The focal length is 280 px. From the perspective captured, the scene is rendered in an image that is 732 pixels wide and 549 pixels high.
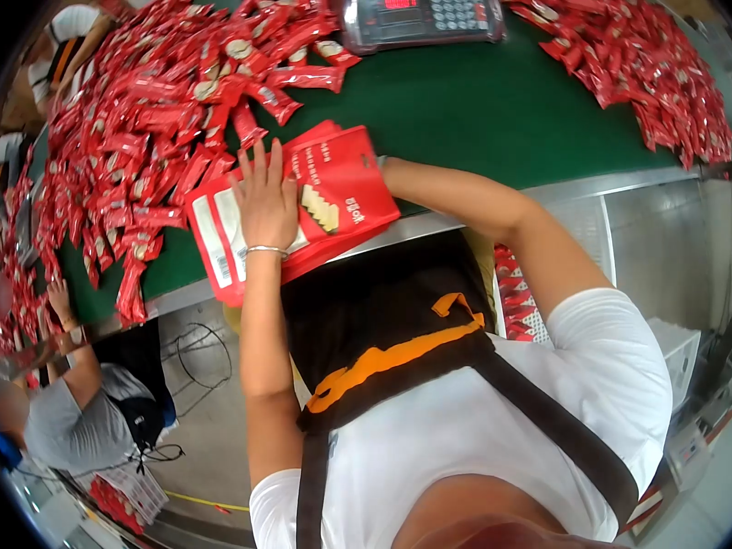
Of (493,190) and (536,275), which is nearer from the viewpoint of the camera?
(536,275)

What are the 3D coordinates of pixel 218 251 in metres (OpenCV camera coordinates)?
(-0.251, -0.040, 0.431)

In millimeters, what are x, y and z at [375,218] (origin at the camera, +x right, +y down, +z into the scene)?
(12, -79, 392)

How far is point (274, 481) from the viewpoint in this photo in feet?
0.76

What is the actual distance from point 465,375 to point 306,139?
15.27 inches

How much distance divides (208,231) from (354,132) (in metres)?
0.29

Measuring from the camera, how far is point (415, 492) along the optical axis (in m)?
0.16

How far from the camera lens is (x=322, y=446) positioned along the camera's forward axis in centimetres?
23.2

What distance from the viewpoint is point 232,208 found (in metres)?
0.42

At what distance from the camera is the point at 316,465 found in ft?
0.72

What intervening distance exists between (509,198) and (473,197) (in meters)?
0.05

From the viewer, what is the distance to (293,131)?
16.72 inches

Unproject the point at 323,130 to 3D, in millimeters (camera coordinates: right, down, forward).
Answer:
(-71, -228, 403)

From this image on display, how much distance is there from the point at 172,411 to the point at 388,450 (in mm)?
995

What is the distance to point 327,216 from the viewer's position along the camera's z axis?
379 mm

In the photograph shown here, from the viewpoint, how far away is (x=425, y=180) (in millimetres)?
340

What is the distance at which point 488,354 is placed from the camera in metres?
0.22

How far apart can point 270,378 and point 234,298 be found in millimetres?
160

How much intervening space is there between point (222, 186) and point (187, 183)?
3.94 inches
